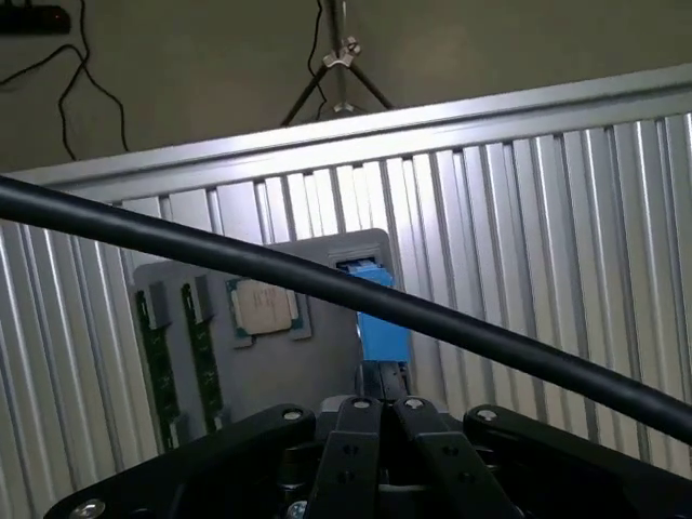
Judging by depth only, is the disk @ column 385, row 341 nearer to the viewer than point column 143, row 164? yep
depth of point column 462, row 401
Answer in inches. 13.6 in
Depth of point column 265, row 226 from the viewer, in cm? 34.1 cm
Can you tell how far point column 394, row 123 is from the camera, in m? 0.334 m
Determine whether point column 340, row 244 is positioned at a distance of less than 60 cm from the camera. yep
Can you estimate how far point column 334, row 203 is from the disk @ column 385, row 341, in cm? 18.0 cm
